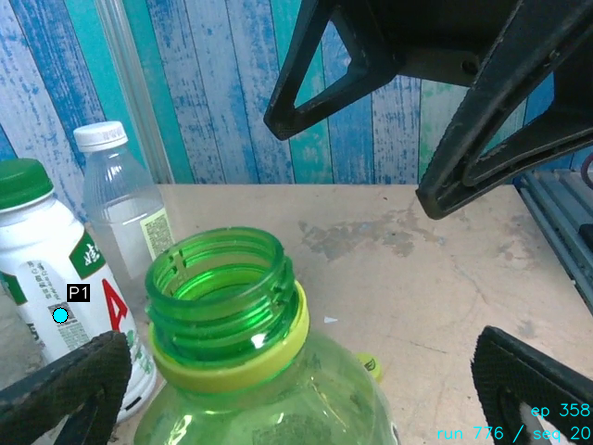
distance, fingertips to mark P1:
0.204 meters
